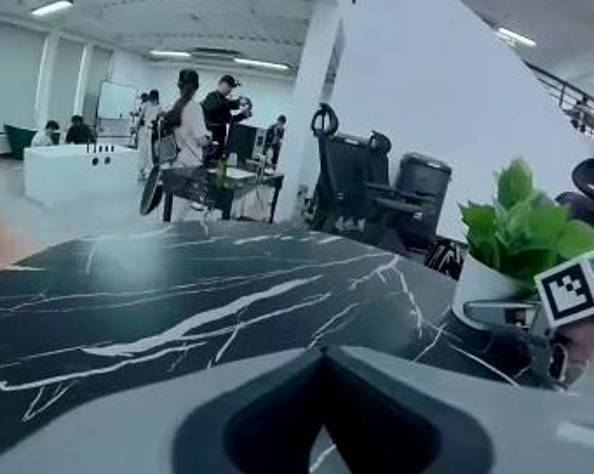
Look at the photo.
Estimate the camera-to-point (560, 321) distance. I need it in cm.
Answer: 20.2
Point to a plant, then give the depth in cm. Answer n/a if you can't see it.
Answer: (525, 239), 28.8 centimetres
